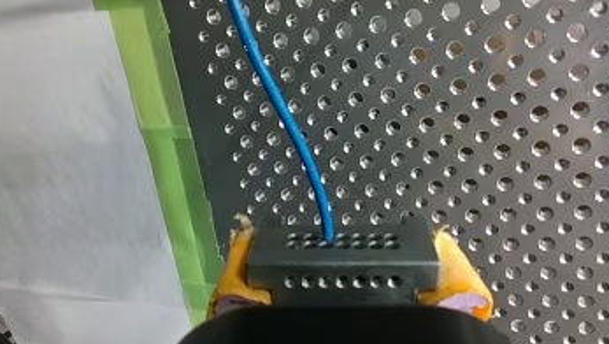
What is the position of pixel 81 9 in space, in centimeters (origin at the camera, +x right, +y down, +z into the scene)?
(-14.6, -10.7, 35.9)

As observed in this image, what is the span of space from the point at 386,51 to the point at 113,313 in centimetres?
34.5

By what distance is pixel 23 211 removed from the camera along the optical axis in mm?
479

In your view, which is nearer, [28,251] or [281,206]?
[281,206]

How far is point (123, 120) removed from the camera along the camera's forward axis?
1.265 ft

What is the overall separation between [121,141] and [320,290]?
31.5 centimetres

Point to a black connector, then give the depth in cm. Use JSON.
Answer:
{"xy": [343, 258], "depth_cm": 11.4}

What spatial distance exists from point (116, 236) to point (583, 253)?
1.131 ft

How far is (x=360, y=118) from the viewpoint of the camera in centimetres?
31.8

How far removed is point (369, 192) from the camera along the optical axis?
338 millimetres

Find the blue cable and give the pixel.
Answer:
(267,86)

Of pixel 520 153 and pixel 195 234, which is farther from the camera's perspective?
pixel 195 234

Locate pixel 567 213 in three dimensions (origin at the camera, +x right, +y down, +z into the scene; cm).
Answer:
(15.1, 2.4, 29.6)

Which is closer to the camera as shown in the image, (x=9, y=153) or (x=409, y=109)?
(x=409, y=109)

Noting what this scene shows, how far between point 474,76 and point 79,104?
279 mm

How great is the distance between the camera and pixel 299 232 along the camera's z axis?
125 millimetres

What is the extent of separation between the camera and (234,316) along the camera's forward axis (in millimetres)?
86

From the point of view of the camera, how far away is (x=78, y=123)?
405mm

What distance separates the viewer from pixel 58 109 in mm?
406
